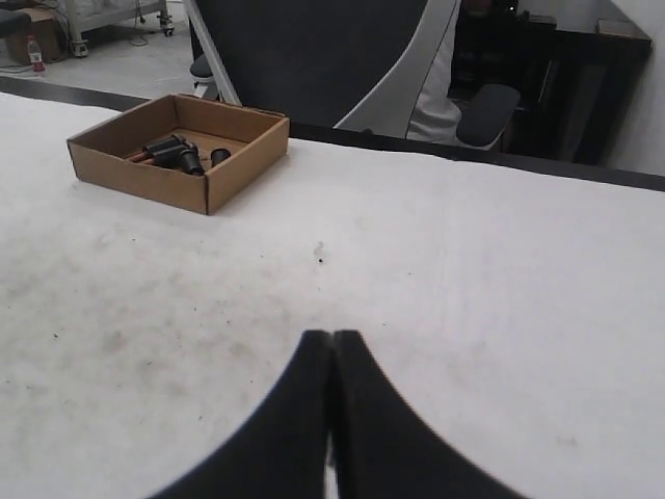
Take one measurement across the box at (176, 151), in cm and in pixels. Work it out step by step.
Real span ≈ 17.7 cm
Edges: (81, 132), (267, 169)
Span in pixels = √((267 - 81)² + (169 - 132)²) = 190 px
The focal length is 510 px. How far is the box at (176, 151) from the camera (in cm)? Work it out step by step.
Depth = focal length · real span / span in pixels = 510 · 17.7 / 190 = 47.5 cm
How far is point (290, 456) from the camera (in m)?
0.068
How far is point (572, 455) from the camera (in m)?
0.274
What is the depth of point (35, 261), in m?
0.385
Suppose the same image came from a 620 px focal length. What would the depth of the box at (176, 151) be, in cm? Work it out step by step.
Depth = focal length · real span / span in pixels = 620 · 17.7 / 190 = 57.8 cm
